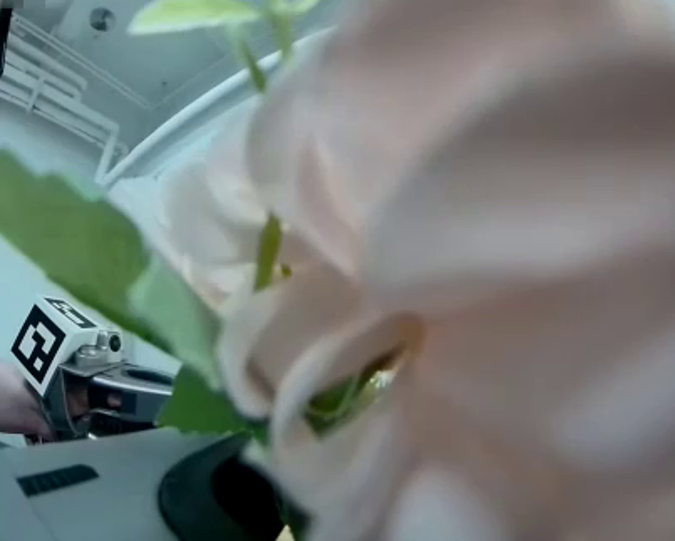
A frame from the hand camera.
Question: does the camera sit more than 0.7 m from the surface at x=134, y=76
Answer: yes

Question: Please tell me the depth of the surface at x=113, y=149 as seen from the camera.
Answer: 1.54 m from the camera.

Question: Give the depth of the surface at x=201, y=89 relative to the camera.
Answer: About 1.66 m from the camera.

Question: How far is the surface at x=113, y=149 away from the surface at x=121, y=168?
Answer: They're about 0.78 m apart.

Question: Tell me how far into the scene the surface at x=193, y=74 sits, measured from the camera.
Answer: The surface at x=193, y=74 sits about 1.74 m away.

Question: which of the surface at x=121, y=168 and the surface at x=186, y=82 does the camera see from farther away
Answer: The surface at x=186, y=82 sits farther back.

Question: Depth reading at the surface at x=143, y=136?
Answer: I'd estimate 1.80 m.

